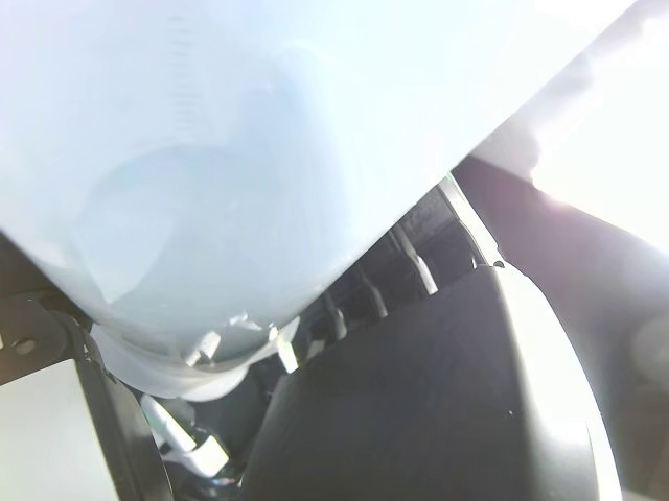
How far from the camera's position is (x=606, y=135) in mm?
347

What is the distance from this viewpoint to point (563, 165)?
39.7 cm

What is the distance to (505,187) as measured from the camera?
0.455m

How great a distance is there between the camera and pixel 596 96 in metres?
0.324

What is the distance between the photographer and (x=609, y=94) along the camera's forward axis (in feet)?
1.040

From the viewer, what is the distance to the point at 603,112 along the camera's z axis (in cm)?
33.2

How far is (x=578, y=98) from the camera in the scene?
333 mm
